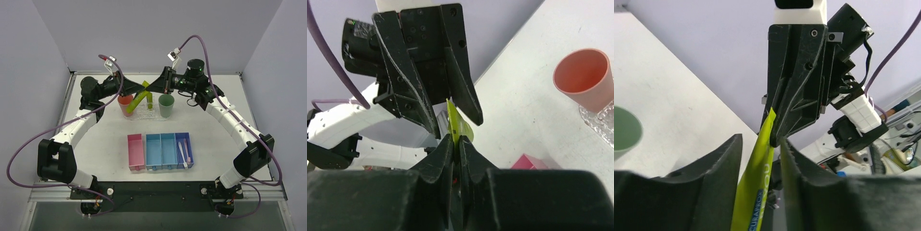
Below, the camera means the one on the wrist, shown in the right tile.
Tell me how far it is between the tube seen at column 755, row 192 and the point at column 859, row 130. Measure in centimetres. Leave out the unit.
42.0

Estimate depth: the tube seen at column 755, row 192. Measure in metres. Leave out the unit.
0.144

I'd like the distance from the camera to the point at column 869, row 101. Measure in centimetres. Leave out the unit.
39.8

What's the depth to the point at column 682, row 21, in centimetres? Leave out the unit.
72.1

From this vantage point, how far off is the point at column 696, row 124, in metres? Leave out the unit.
0.631

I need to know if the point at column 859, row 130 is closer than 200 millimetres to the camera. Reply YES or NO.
NO

